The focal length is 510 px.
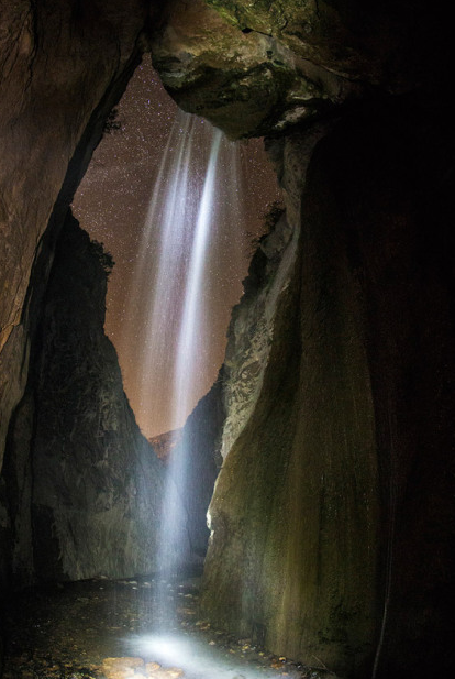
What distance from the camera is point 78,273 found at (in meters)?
11.4

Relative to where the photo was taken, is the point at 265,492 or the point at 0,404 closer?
the point at 0,404

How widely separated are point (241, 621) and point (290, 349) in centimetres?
356

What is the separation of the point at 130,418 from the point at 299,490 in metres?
6.71

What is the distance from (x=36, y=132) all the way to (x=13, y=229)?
1.07 m

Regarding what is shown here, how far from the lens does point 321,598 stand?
5700 mm

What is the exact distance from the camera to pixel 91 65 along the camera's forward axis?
5762 millimetres

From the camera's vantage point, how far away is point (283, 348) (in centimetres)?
715

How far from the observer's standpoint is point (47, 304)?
10.6m

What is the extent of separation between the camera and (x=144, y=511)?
1146 centimetres

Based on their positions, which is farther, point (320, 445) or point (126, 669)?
point (320, 445)

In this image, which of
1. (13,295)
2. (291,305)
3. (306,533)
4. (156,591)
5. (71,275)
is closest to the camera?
(13,295)

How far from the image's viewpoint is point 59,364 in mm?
10612

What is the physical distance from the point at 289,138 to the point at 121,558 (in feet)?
28.0

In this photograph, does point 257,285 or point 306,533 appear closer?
point 306,533

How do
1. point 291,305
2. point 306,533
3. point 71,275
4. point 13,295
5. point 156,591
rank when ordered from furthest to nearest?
point 71,275, point 156,591, point 291,305, point 306,533, point 13,295

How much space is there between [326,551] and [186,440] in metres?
10.3

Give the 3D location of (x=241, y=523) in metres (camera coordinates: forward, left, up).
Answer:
(7.09, -0.19, -2.51)

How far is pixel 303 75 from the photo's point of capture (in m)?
6.87

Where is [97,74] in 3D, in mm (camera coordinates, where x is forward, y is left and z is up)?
(5897, 1531, 3116)

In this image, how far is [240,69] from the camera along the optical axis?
6813 millimetres

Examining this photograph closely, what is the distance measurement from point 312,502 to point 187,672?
214 cm

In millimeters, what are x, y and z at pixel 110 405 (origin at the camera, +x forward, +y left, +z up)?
(11263, 2580, -1452)
